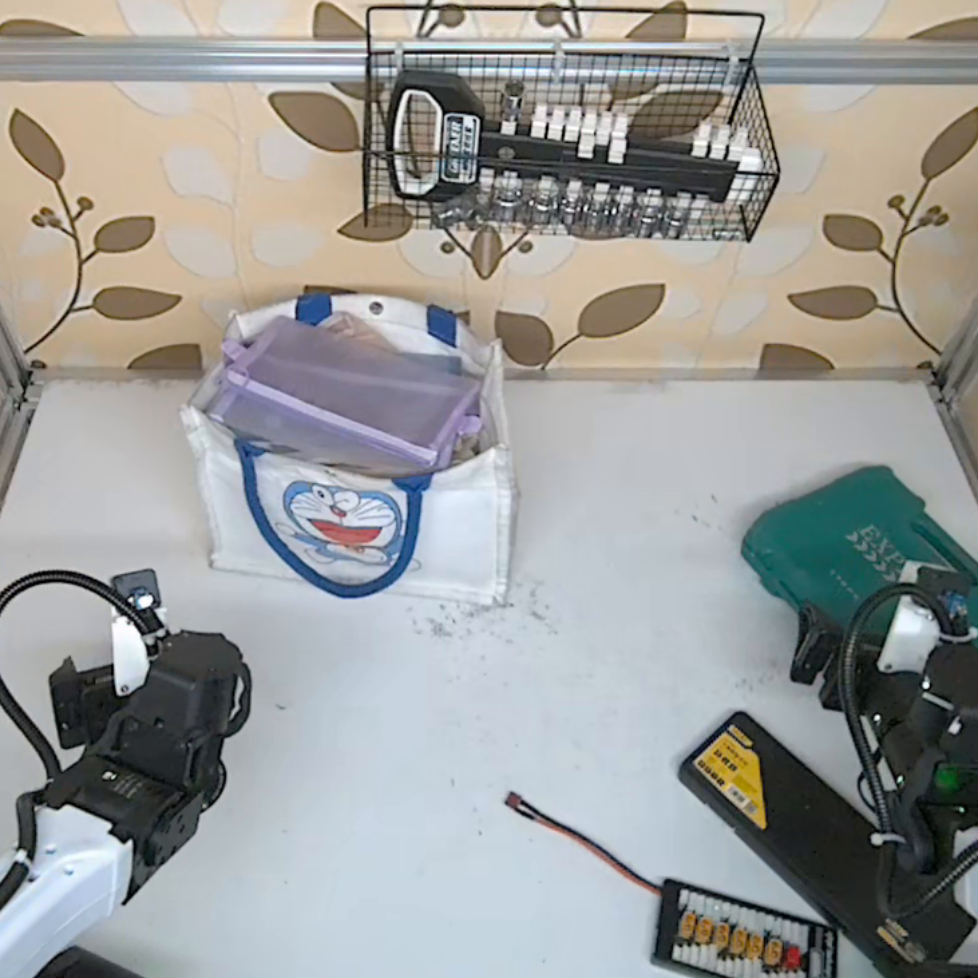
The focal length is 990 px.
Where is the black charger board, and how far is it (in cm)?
(725, 942), 79.8 cm
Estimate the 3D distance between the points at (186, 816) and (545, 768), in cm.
39.2
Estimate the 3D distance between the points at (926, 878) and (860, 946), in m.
0.17
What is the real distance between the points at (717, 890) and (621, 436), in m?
0.55
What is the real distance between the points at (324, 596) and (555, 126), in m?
0.48
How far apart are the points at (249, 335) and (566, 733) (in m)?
0.49
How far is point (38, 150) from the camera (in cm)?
102.9
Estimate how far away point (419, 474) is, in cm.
84.9
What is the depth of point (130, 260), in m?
1.14
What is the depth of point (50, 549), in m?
1.08
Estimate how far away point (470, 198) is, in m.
0.89
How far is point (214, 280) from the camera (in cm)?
115.4
